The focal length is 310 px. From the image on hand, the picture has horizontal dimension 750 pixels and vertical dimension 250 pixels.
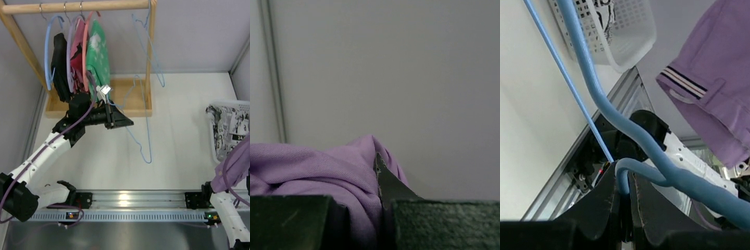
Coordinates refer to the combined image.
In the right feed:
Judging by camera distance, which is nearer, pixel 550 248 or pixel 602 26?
pixel 550 248

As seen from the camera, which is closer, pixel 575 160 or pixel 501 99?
pixel 501 99

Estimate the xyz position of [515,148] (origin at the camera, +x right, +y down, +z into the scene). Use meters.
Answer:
(-0.161, 0.034, 0.444)

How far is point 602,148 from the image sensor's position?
1.875 feet

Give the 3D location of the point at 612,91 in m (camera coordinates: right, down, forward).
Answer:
(-0.029, -0.079, 0.720)

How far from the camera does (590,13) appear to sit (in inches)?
19.29

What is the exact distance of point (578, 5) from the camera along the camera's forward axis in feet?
1.660

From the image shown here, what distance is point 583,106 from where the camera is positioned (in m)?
0.585

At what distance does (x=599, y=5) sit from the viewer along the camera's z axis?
50.9cm

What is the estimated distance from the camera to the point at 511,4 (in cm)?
47.1

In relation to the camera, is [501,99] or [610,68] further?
[610,68]

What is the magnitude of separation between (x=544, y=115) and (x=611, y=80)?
0.249 meters

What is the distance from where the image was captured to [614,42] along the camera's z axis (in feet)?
2.257

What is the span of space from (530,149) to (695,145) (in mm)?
607

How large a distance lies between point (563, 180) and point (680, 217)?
0.471m

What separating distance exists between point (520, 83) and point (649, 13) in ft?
1.246

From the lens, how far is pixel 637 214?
8.3 cm

